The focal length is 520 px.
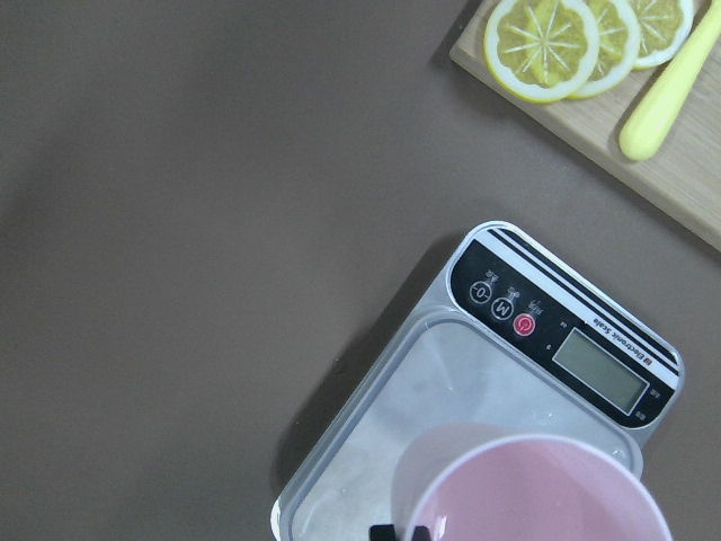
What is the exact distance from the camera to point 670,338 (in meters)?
0.308

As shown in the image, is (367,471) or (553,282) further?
(553,282)

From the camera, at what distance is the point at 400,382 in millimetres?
251

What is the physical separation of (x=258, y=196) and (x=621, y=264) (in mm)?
208

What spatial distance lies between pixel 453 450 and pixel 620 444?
0.406ft

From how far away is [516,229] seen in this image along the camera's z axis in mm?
272

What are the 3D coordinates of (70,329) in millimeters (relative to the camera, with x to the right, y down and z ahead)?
(-149, 29, 268)

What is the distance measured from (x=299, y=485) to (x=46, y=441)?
0.442 ft

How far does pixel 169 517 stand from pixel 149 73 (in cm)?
23.2

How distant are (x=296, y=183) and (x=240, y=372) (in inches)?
4.12

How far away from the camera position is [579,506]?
0.201 m

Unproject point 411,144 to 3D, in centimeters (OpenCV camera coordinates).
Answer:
(2.7, -6.9, 28.3)

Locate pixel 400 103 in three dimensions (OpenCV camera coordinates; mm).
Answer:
(21, -91, 281)

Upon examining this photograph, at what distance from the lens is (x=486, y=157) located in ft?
0.944

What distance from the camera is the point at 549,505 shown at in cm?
21.2

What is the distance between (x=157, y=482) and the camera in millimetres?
276

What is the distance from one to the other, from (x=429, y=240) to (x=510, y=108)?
0.085m

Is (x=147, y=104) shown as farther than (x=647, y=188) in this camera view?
No

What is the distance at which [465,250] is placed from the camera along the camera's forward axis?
268mm

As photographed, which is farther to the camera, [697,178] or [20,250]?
[697,178]

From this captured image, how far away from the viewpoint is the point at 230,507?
28.1 cm
